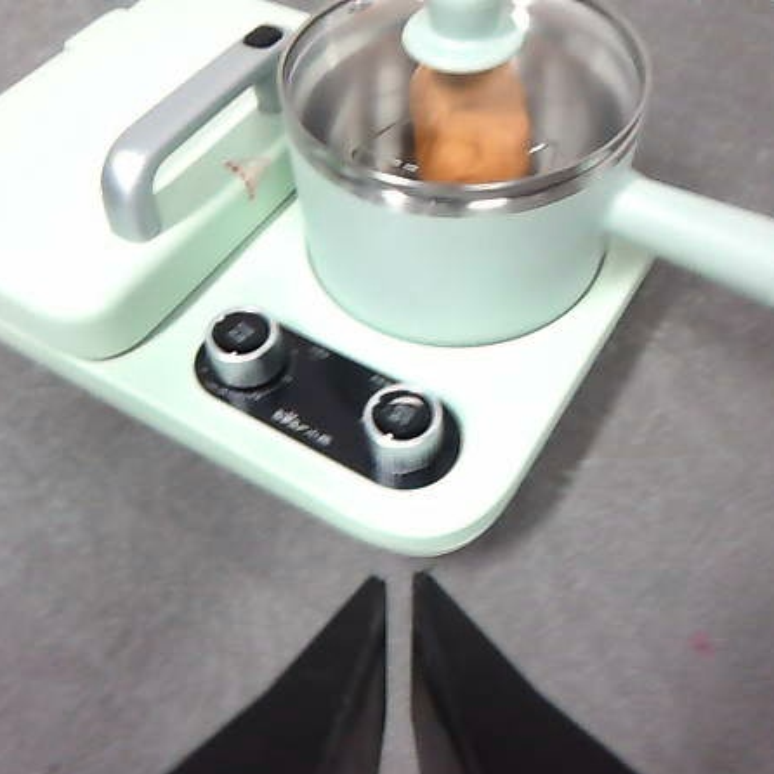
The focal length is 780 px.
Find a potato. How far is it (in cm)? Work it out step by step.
Pixel: (469, 127)
Opposite edges: (415, 126), (529, 121)
Size in pixels = √((529 − 415)² + (126 − 121)²) = 114 px
True size ≈ 5.1 cm
Depth = focal length × true size / size in pixels = 780 × 5.1 / 114 = 34.9 cm
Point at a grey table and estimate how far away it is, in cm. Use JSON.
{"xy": [37, 608], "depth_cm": 36.1}
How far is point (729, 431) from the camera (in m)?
0.405
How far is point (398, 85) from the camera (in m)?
0.385
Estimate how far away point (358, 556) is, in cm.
37.1
